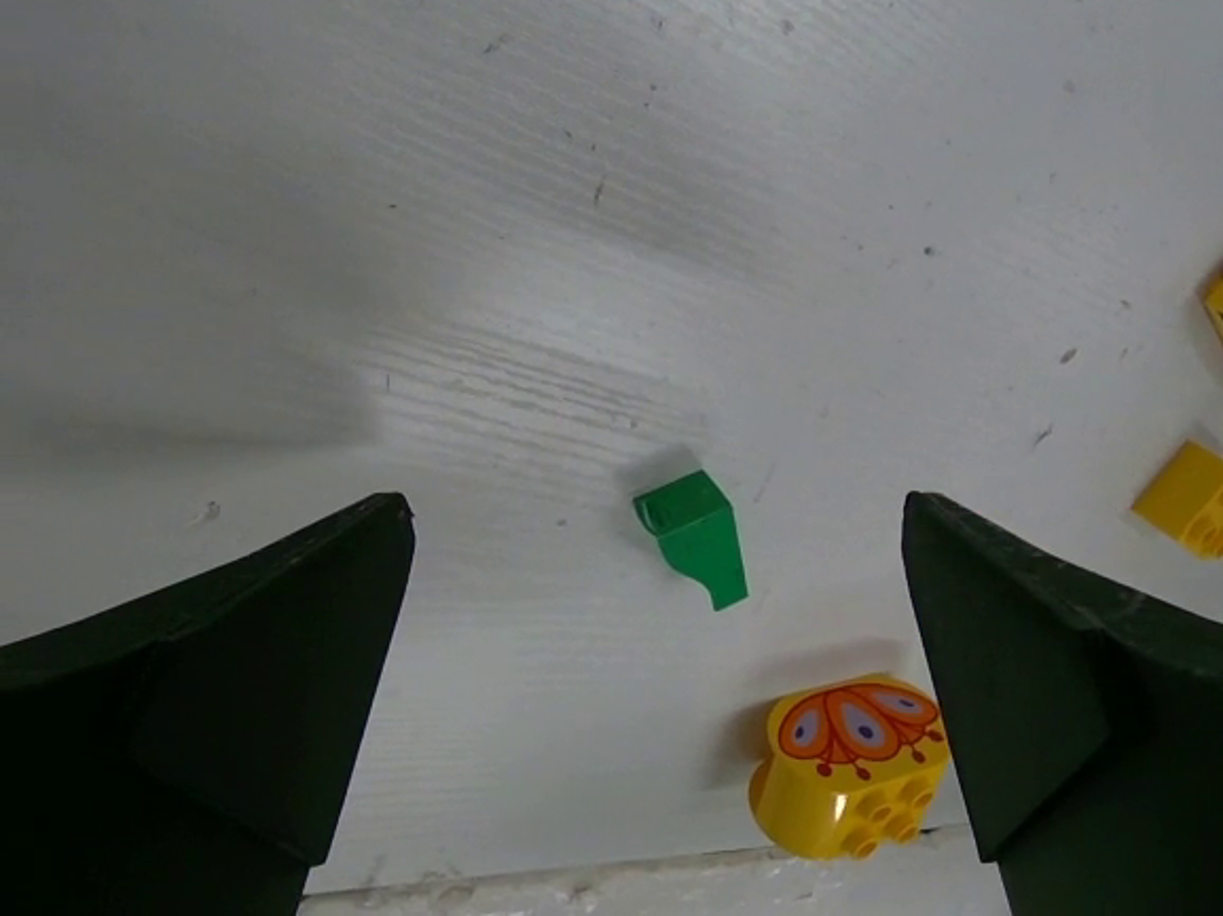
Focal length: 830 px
Query: Judging by the image, how wide do you think the green brick at (690, 536) is? Give it in centimetres. A rough figure will do.
Result: 2 cm
Query: What's the camera's distance to the table at (635, 155)? Give it in centimetres. A rough figure will do.
Result: 16 cm
